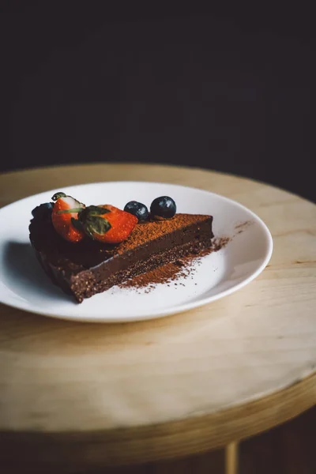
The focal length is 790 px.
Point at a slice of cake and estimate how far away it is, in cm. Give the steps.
Position in the image: (111, 242)
Edges: (34, 248), (212, 234)
Size in pixels = √((212 − 34)² + (248 − 234)²) = 179 px
True size ≈ 11.5 cm
Depth = focal length × true size ÷ size in pixels = 790 × 11.5 ÷ 179 = 50.8 cm
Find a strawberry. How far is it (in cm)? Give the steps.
Position in the image: (107, 223)
Edges: (78, 218), (133, 227)
Size in pixels = √((133 − 78)² + (227 − 218)²) = 56 px
True size ≈ 3.5 cm
Depth = focal length × true size ÷ size in pixels = 790 × 3.5 ÷ 56 = 49.4 cm
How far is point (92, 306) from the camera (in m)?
0.475
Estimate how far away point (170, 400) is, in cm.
39.6
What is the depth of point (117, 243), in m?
0.514
